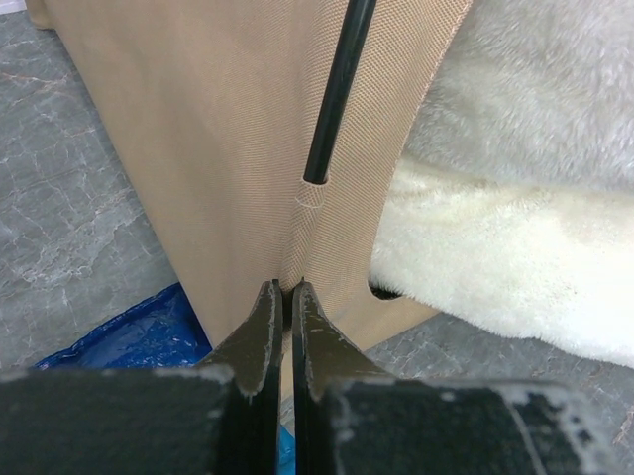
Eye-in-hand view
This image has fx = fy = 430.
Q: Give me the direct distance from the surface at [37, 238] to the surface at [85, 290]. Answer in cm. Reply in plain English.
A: The straight-line distance between the surface at [37, 238] and the surface at [85, 290] is 5.6 cm.
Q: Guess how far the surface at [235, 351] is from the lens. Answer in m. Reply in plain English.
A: The surface at [235, 351] is at a depth of 0.085 m.
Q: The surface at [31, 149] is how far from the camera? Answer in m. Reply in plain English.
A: The distance from the camera to the surface at [31, 149] is 0.329 m.
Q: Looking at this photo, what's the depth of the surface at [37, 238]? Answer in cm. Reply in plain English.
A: In camera coordinates, the surface at [37, 238] has a depth of 30.1 cm.
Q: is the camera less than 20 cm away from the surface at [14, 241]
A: no
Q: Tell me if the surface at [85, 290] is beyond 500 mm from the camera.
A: no
